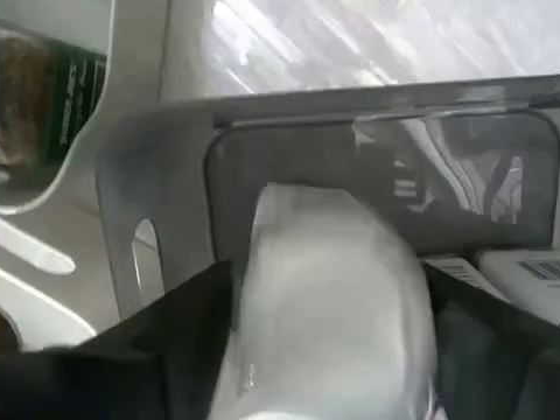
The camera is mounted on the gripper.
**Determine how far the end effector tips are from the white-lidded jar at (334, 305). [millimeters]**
30 mm

